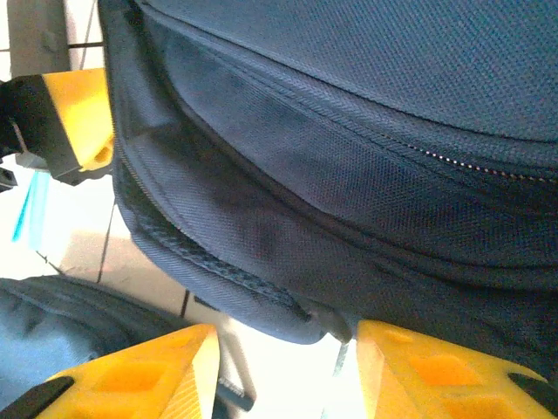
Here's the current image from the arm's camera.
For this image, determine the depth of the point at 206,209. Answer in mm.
It's roughly 105 mm from the lens.
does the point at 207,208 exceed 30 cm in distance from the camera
No
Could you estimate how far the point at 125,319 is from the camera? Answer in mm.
About 167 mm.
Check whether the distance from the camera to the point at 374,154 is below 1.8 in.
No
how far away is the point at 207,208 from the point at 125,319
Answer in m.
roughly 0.098 m
